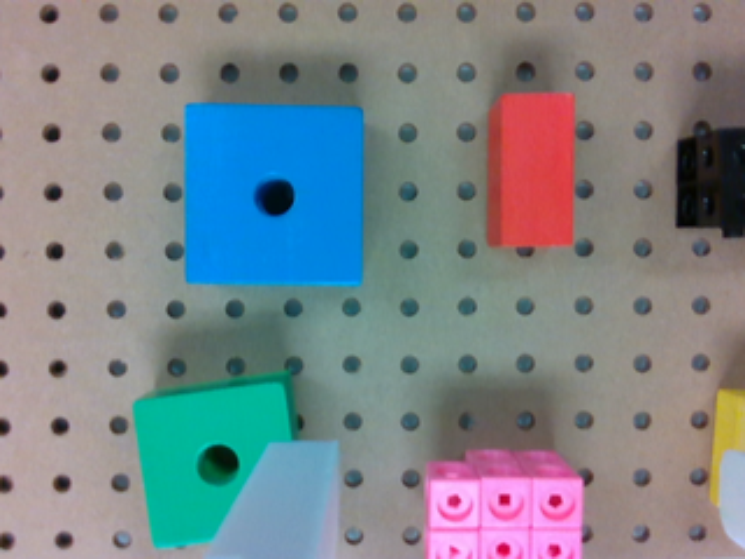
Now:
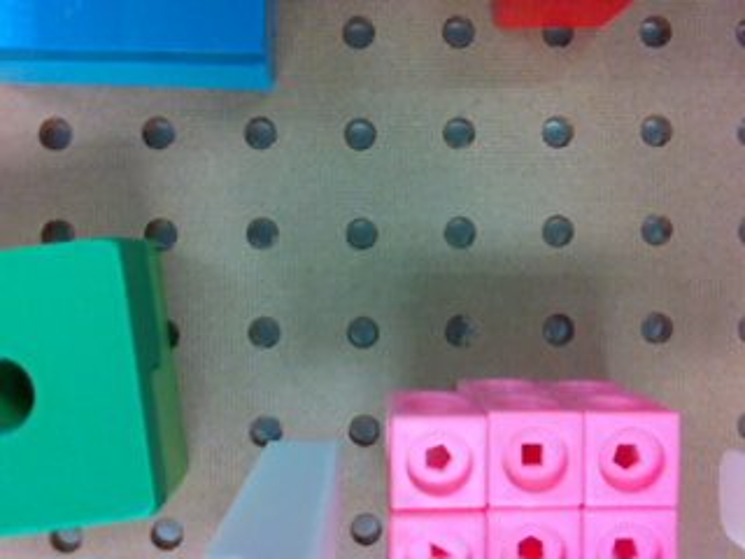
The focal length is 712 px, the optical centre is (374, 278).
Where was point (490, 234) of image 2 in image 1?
[485, 364]
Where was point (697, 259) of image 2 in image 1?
[607, 380]
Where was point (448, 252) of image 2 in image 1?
[460, 375]
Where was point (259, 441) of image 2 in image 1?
[349, 484]
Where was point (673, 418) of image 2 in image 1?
[580, 482]
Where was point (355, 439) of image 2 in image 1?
[405, 483]
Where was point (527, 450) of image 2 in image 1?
[502, 497]
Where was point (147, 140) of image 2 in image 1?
[287, 312]
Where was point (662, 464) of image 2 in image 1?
[574, 506]
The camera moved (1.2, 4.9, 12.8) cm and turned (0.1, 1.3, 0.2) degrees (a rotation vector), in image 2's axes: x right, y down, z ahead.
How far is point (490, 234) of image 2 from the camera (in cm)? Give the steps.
Same point in image 1: (485, 364)
Lens distortion: small
Corrected for the turn = (485, 364) rotated by (-0.1, -1.3, -0.2) degrees = (469, 365)
Disparity in y = 365 - 234 = 131 px
Pixels from centre = 365 - 278 = 87 px
Depth = (focal length * move down - pixels from centre * move ahead) / disparity = (712 * 4.9 - 87 * 12.8) / 131 = (3488.8 - 1113.6) / 131 = 2375.2 / 131 = 18.1 cm
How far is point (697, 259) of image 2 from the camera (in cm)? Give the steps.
Same point in image 1: (607, 380)
Lens distortion: small
Corrected for the turn = (607, 380) rotated by (-0.1, -1.3, -0.2) degrees = (590, 380)
Disparity in y = 380 - 259 = 121 px
Pixels from centre = 380 - 278 = 102 px
Depth = (focal length * move down - pixels from centre * move ahead) / disparity = (712 * 4.9 - 102 * 12.8) / 121 = (3488.8 - 1305.6) / 121 = 2183.2 / 121 = 18.0 cm
